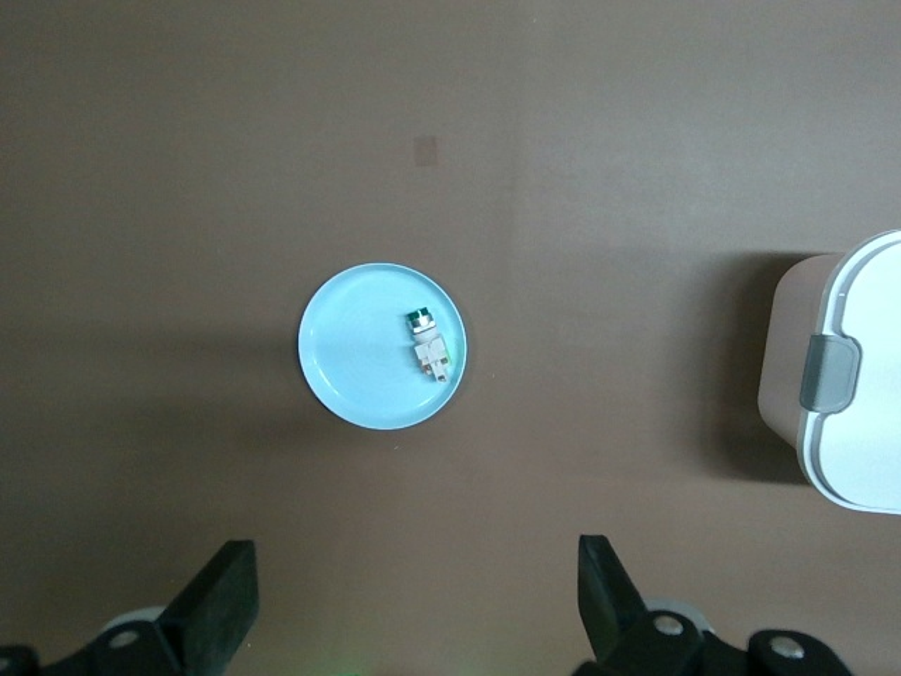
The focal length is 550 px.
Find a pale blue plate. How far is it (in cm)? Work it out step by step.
Position in the image: (355, 341)
Opposite edges: (299, 346), (466, 346)
Apparent span = 466 - 299 = 167 px
Physical span ≈ 18.5 cm
Depth = focal length × physical span / apparent span = 550 × 18.5 / 167 = 60.9 cm
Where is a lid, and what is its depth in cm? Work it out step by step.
Position in the image: (849, 447)
Opposite edges: (850, 252), (850, 507)
Apparent span = 507 - 252 = 255 px
Physical span ≈ 21.6 cm
Depth = focal length × physical span / apparent span = 550 × 21.6 / 255 = 46.6 cm
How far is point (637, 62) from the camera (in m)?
0.546
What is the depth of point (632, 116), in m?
0.555
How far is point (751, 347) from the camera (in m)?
0.590
